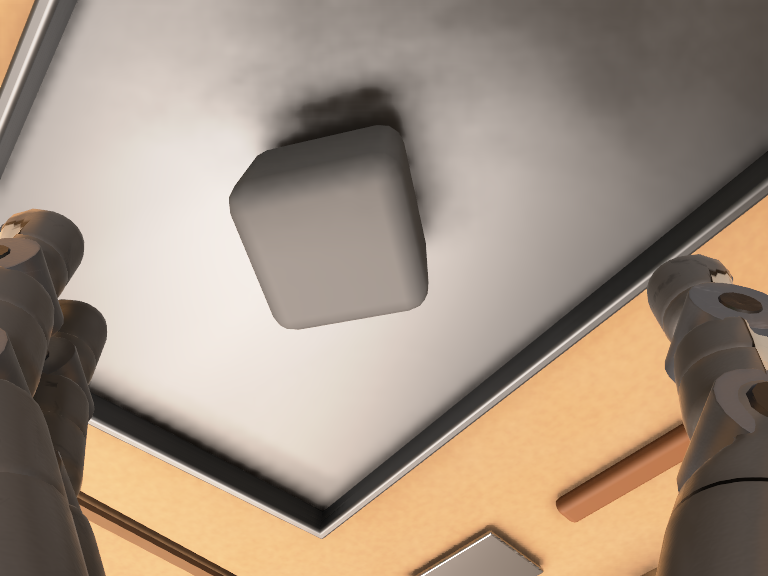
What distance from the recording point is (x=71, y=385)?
0.10 meters

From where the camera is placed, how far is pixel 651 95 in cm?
17.8

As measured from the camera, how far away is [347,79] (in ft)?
0.59

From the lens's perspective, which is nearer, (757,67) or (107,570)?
(757,67)

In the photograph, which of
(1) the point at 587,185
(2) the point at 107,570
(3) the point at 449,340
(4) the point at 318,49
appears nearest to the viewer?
(4) the point at 318,49

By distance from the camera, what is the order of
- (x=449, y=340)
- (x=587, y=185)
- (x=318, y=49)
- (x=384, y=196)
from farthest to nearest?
(x=449, y=340), (x=587, y=185), (x=318, y=49), (x=384, y=196)

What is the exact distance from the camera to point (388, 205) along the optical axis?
0.15 m

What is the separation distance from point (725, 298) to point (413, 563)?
296 millimetres

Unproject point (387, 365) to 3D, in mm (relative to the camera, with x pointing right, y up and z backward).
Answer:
(2, -36, -244)

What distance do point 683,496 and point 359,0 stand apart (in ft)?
0.52

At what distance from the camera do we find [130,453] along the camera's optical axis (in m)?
0.29

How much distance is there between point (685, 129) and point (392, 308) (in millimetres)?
119

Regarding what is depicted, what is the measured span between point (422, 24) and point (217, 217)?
103mm

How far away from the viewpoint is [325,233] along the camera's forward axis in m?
0.16

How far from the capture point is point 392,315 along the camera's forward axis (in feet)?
0.75

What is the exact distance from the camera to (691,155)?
0.19m

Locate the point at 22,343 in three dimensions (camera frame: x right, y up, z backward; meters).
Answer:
(-0.054, -0.008, -0.079)

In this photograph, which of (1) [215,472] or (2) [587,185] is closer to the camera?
(2) [587,185]

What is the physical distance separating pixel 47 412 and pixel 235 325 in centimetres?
14.2

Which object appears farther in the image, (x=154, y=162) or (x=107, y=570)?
(x=107, y=570)

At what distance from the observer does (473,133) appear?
187 millimetres

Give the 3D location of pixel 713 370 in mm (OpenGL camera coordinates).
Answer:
(56, -14, -90)

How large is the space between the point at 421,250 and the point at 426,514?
8.24 inches
